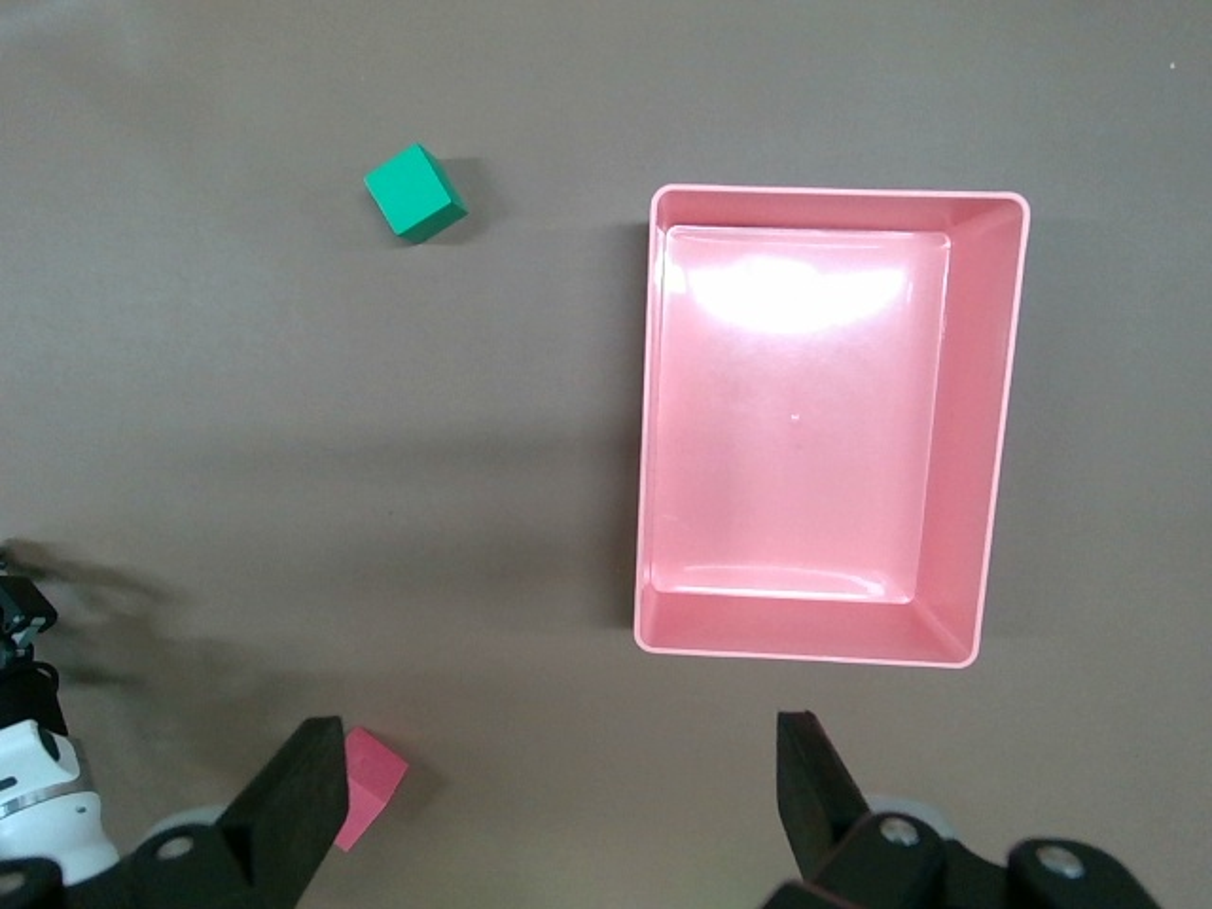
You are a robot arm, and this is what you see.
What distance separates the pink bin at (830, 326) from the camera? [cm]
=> 58 cm
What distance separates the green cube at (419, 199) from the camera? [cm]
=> 53 cm
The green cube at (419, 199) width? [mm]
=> 55 mm
